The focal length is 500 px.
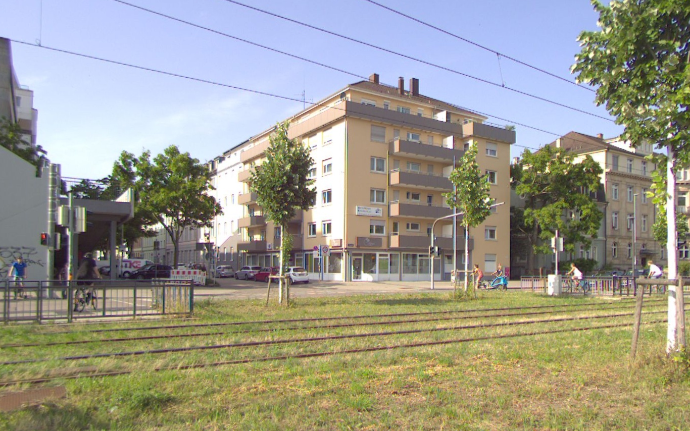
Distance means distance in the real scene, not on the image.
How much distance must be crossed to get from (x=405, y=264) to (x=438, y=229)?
4.93 metres

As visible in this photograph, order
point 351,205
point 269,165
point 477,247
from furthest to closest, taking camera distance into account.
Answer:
point 477,247, point 351,205, point 269,165

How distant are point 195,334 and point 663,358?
25.8ft

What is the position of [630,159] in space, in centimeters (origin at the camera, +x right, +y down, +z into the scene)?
(3887, -733, 6999)

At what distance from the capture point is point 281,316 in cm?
1259

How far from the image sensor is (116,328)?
10128 mm

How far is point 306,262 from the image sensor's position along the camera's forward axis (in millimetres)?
49074

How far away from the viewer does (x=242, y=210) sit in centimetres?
6333

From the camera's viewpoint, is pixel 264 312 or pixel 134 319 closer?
pixel 134 319

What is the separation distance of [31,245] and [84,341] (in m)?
23.9

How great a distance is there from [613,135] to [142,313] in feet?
35.8

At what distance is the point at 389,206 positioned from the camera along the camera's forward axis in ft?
150

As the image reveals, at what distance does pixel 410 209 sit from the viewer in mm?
45763

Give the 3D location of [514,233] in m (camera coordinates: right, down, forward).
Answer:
(19.26, 2.04, 57.20)

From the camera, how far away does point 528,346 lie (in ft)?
28.6

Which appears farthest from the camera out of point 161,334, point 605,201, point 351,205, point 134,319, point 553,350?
point 605,201

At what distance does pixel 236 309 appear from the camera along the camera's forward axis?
14780mm

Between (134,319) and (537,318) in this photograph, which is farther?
(537,318)

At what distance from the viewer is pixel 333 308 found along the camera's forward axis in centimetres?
1521

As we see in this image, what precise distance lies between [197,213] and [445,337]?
1245 inches

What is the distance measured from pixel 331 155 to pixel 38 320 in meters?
36.3

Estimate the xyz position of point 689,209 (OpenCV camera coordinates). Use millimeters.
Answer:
(50279, -690, 74588)

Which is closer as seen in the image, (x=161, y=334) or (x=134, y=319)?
(x=161, y=334)
